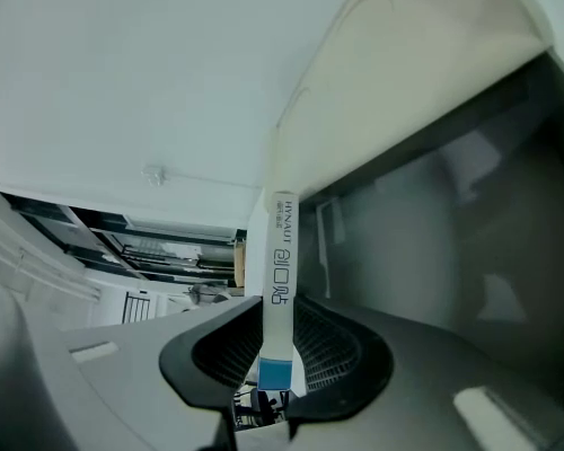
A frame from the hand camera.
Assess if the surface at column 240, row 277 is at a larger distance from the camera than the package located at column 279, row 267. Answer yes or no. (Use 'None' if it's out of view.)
Yes.
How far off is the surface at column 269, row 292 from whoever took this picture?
Roughly 0.108 m.
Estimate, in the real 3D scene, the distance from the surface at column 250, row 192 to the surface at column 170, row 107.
Roughly 0.497 m.
